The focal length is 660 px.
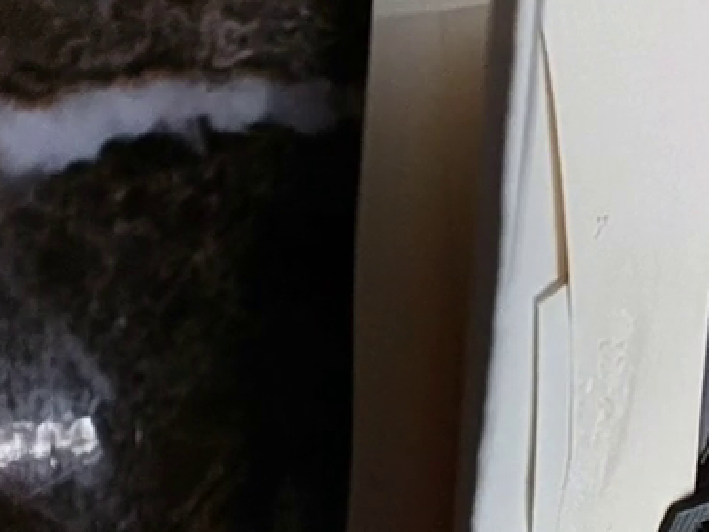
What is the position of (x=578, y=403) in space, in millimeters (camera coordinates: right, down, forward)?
(46, 28, 128)

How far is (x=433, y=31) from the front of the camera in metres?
0.074

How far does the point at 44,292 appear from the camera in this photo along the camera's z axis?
0.046 m

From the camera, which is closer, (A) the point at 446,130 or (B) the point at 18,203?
(B) the point at 18,203

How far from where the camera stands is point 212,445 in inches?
2.47

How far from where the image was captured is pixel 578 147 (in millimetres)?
106

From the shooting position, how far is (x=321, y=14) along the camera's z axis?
0.063 metres

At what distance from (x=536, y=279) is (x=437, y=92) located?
0.042m

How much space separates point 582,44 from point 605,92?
0.013 metres

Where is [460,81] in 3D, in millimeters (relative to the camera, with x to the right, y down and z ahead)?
(13, -23, 78)

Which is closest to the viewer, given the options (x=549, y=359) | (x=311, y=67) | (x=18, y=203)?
(x=18, y=203)

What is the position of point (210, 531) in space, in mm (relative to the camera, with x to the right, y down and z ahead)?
(-16, 28, 64)

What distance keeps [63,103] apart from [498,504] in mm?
103

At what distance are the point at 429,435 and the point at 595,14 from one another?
0.076m

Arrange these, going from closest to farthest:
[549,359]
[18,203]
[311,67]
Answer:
[18,203]
[311,67]
[549,359]

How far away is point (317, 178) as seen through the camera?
2.68 inches

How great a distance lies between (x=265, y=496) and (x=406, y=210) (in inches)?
1.44

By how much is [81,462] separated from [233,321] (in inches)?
0.79

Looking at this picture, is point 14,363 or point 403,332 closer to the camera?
point 14,363

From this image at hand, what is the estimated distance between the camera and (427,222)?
0.256 feet

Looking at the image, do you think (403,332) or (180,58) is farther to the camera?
(403,332)

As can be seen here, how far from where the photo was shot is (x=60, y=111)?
4.4 centimetres

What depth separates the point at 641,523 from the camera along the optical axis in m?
0.191
